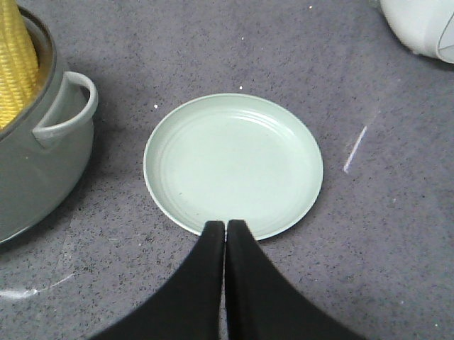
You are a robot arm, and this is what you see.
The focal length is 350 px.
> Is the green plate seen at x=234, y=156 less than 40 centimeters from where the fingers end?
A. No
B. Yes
B. Yes
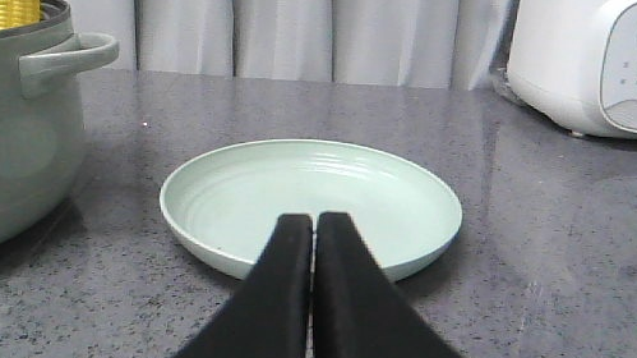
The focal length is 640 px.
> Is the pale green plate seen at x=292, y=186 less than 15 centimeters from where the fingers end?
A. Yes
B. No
B. No
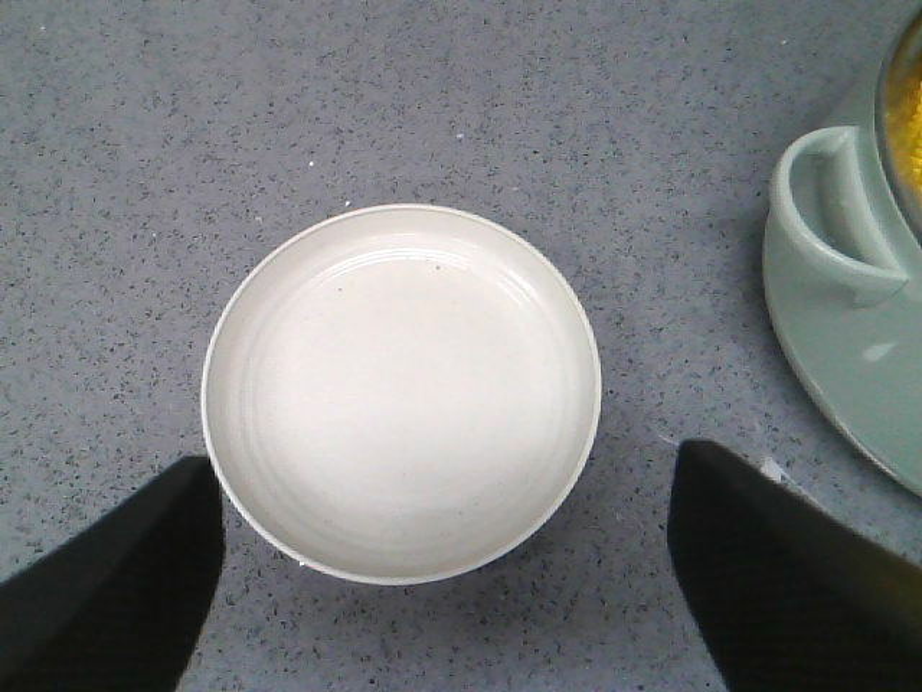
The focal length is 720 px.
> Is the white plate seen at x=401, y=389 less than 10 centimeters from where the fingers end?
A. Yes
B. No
B. No
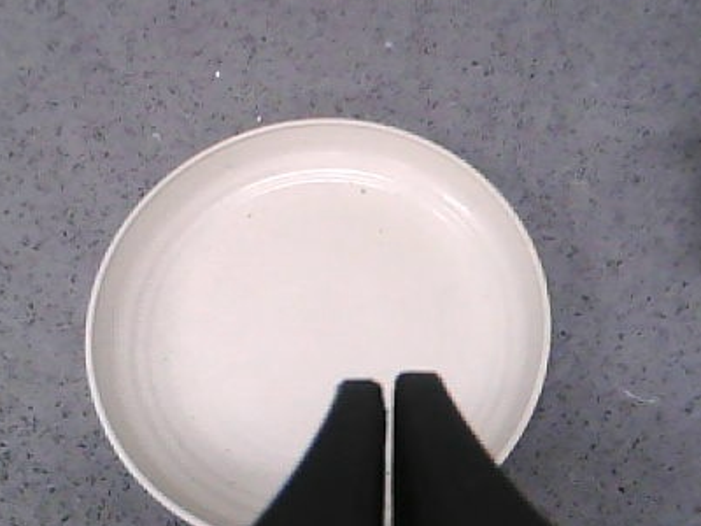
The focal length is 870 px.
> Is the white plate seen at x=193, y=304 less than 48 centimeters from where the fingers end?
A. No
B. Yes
B. Yes
